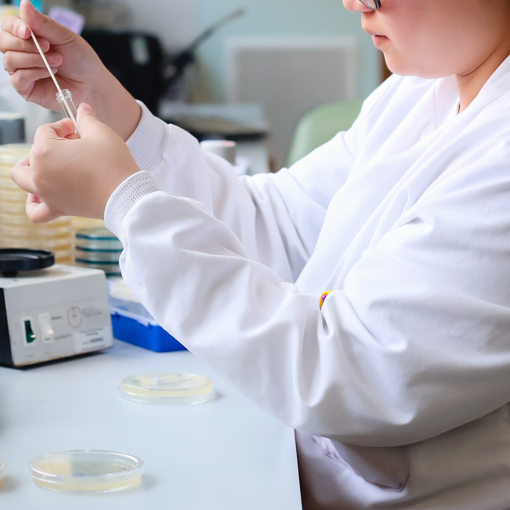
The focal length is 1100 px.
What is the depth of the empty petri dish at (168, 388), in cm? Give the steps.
Edges: (119, 387), (213, 387)
True size ~ 9.5 cm
Apparent size = 213 - 119 = 94 px
Distance = focal length * true size / apparent size = 1100 * 9.5 / 94 = 111.2 cm
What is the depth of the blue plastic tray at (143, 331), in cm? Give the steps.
Edges: (111, 323), (186, 348)
True size ~ 9.2 cm
Apparent size = sqrt((186 - 111)**2 + (348 - 323)**2) = 79 px
Distance = focal length * true size / apparent size = 1100 * 9.2 / 79 = 128.1 cm
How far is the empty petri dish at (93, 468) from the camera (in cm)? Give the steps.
Edges: (30, 470), (142, 470)
True size ~ 9.2 cm
Apparent size = 142 - 30 = 112 px
Distance = focal length * true size / apparent size = 1100 * 9.2 / 112 = 90.4 cm
